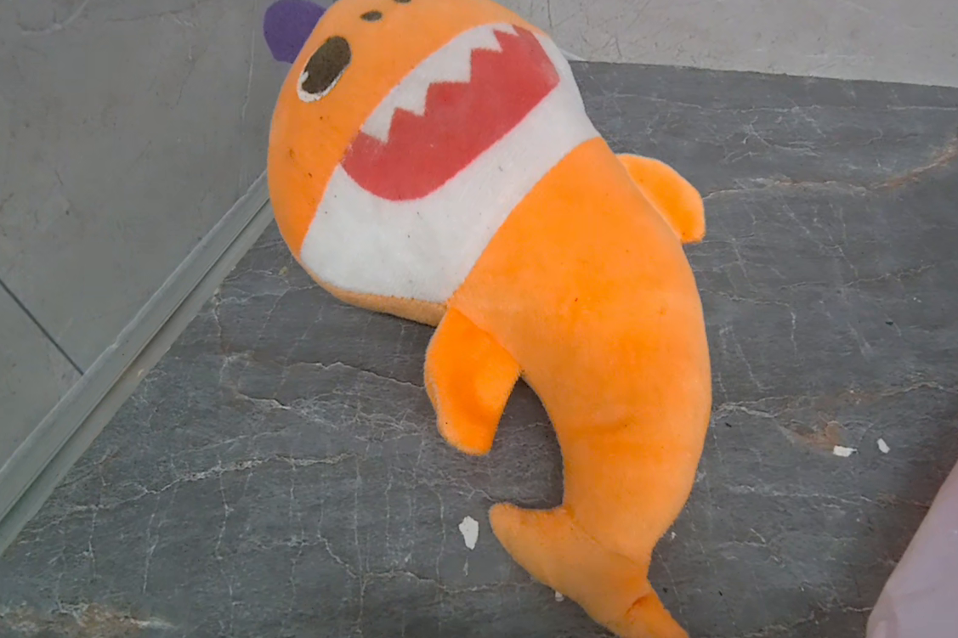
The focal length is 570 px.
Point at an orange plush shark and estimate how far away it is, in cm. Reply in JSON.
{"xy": [461, 207], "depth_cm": 17.2}
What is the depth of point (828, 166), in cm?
29.7
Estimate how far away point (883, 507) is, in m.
0.18
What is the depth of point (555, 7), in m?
0.39
